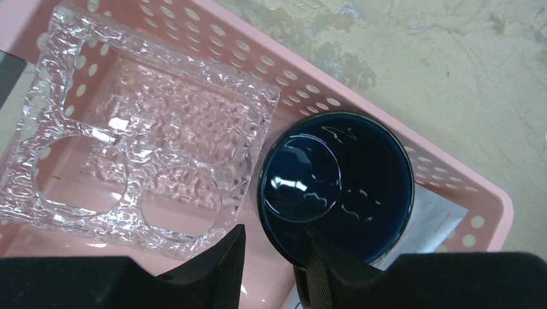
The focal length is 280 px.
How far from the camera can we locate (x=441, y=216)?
8.39 inches

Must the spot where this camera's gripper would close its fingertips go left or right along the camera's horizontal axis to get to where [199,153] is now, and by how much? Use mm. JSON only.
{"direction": "left", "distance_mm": 57}

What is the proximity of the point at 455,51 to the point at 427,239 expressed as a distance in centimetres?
18.3

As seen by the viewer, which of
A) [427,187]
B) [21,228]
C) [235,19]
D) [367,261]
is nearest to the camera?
[235,19]

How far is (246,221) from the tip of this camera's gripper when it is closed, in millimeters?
82

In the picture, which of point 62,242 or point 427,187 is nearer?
point 62,242

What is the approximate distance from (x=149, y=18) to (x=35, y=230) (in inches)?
6.32

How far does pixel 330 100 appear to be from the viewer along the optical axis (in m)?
0.164

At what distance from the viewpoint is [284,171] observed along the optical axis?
0.718 ft

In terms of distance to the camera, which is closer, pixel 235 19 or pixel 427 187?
pixel 235 19

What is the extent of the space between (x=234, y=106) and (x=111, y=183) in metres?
0.104

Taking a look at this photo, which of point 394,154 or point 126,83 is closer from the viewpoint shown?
point 394,154

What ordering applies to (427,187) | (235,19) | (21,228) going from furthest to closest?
(427,187) → (21,228) → (235,19)

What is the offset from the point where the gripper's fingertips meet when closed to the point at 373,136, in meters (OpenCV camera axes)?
(0.057, -0.048, 0.014)

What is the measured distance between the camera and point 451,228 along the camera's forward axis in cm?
20.7

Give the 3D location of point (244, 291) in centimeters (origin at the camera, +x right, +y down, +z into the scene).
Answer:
(-2.7, 10.8, 22.6)

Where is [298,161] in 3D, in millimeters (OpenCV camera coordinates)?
(16, 3, 219)

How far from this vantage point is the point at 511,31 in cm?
28.1

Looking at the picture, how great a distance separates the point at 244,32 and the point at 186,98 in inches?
3.50

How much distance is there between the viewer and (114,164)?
0.647 ft

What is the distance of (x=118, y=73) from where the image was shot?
19.3 centimetres

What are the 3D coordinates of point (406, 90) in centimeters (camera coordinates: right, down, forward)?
(11.8, -6.2, 25.6)

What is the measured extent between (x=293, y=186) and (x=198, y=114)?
0.297 feet

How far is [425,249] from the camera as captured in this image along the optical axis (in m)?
0.209

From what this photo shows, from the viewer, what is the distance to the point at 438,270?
34 millimetres

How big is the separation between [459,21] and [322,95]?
204 millimetres

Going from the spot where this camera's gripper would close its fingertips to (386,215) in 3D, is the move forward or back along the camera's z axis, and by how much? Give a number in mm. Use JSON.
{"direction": "forward", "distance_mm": 21}
